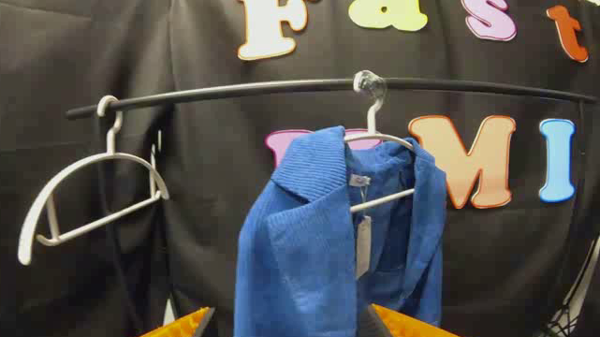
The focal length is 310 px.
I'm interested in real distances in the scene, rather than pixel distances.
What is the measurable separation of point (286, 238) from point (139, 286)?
2.364 feet

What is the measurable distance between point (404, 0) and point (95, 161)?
36.56 inches

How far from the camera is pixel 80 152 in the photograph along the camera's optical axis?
1.785 feet

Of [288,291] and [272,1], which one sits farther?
[272,1]

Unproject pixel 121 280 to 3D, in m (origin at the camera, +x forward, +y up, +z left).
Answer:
(0.355, -0.186, 0.262)

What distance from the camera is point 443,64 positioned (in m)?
0.734

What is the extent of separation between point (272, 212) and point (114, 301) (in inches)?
25.91

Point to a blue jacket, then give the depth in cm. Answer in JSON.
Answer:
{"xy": [323, 275], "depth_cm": 22.8}

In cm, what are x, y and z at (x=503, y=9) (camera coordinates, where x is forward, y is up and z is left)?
(68.0, 59.4, -67.5)

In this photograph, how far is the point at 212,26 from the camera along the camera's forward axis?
2.878 feet

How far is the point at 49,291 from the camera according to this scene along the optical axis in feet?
1.354

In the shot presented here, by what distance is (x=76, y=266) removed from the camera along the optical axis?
501 mm

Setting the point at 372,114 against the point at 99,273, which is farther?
the point at 99,273

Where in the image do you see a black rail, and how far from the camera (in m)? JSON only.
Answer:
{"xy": [248, 90], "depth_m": 0.362}

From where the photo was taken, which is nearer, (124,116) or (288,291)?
(288,291)

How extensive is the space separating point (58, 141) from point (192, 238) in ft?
1.704

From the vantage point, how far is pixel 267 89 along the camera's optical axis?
0.364 metres

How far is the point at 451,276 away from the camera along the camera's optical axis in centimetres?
75.3

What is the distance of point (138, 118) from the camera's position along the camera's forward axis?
2.405ft

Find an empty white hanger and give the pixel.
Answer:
(89, 199)
